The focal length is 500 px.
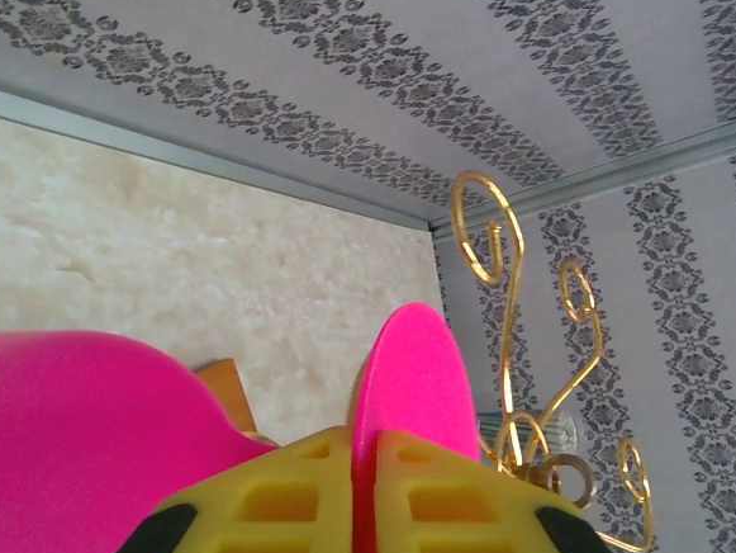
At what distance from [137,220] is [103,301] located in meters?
0.082

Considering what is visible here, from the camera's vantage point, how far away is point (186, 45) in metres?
0.383

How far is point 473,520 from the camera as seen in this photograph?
71 millimetres

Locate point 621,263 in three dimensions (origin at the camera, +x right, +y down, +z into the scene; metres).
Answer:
(0.384, -0.020, 0.757)

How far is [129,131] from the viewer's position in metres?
0.470

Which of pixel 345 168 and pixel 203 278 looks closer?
pixel 203 278

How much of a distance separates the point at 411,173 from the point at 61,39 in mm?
450

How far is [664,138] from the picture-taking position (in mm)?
696

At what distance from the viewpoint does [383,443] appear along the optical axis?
0.083m

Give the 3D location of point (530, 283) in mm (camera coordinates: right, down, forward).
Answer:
(272, 12, 840)

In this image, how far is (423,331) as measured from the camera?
4.75 inches

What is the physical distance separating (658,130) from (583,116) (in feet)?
0.476

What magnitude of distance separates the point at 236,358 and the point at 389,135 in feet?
0.994

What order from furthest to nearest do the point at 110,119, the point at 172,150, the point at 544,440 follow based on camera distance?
the point at 172,150, the point at 110,119, the point at 544,440

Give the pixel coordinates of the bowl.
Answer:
(79,445)

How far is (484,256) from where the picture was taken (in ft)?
2.928

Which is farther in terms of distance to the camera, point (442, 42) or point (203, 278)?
point (203, 278)

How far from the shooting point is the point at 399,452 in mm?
81
